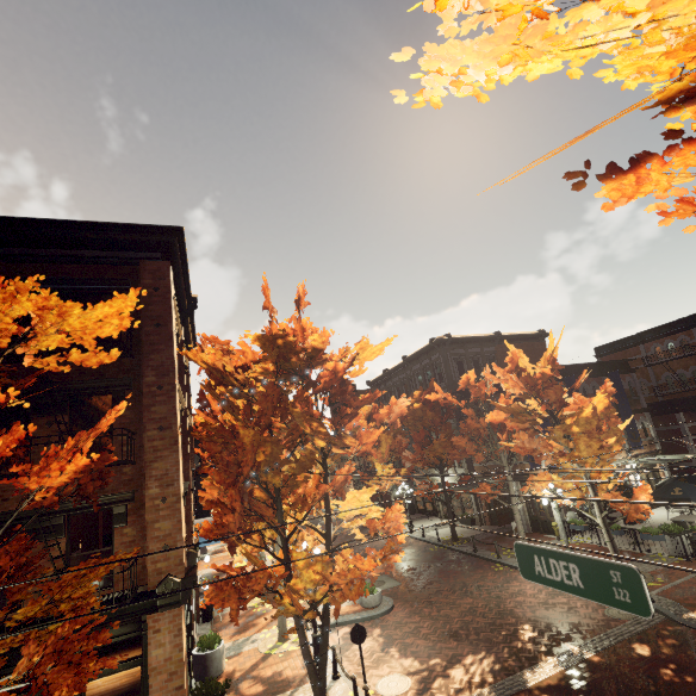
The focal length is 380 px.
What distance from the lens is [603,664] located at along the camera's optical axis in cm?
1003

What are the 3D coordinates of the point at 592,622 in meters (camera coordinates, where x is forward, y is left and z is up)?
(12.19, -8.06, -9.06)

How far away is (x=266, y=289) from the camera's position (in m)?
9.83

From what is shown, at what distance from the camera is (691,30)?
7.38 ft

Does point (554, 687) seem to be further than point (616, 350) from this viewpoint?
No

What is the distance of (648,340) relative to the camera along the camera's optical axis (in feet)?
104

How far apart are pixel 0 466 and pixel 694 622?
18.8 m

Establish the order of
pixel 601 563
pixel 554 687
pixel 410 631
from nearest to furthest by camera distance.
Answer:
pixel 601 563, pixel 554 687, pixel 410 631

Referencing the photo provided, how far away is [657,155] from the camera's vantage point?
104 inches

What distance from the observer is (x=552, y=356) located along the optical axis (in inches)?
652

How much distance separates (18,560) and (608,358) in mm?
41383

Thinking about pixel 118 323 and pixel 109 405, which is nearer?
pixel 118 323

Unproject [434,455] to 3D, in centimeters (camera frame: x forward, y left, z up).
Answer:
(2469, -567, -712)

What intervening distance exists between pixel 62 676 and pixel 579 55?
29.6 ft

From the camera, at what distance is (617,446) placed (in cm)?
1436

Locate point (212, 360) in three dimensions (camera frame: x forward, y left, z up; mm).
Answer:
(10944, 3857, -388)

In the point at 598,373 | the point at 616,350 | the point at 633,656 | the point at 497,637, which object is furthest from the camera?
the point at 616,350

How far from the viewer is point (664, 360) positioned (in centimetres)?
3069

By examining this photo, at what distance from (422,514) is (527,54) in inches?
1487

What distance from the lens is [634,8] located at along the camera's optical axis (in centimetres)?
216

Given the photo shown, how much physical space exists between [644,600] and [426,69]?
5.12m

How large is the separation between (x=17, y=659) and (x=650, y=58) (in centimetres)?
1388

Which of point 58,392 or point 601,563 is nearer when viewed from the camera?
point 601,563
